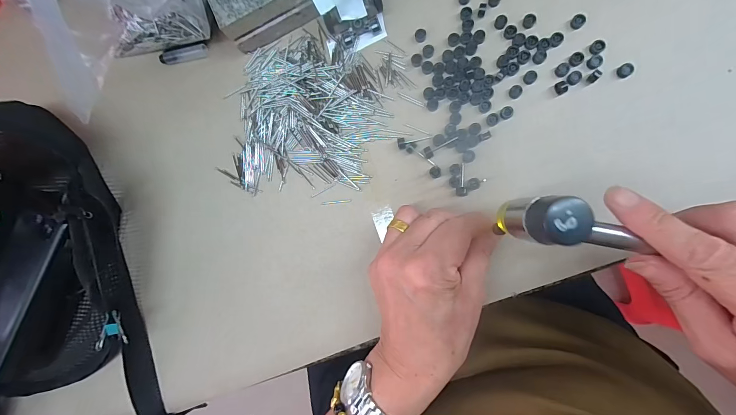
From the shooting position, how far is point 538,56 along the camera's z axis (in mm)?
247

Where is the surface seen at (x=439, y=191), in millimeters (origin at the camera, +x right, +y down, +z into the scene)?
(57, -12, 261)

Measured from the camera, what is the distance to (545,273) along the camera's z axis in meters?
0.25

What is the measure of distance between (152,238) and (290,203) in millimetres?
137

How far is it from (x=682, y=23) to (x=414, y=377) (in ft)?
1.02

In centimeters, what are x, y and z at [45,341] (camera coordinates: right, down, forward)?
(-28.9, 12.0, 29.2)

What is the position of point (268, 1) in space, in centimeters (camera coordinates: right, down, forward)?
(-7.6, -15.7, 24.9)

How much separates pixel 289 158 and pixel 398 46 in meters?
0.13

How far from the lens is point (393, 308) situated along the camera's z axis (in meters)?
0.21

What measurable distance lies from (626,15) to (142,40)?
392 millimetres

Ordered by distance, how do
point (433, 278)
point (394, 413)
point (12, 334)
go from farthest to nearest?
1. point (12, 334)
2. point (394, 413)
3. point (433, 278)

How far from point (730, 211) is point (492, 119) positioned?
142mm

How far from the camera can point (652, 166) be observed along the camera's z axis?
231mm

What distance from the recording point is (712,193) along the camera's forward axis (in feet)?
0.73

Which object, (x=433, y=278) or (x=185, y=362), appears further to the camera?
(x=185, y=362)

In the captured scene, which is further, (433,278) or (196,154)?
(196,154)

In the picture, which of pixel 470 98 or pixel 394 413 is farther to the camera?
pixel 470 98

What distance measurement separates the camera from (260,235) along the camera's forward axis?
0.28m

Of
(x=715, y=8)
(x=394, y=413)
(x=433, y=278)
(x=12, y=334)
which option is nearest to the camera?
(x=433, y=278)

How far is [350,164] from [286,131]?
0.206 feet

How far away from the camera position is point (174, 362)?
0.29m

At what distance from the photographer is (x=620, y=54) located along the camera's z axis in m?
0.24

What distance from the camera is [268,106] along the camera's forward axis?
11.14 inches
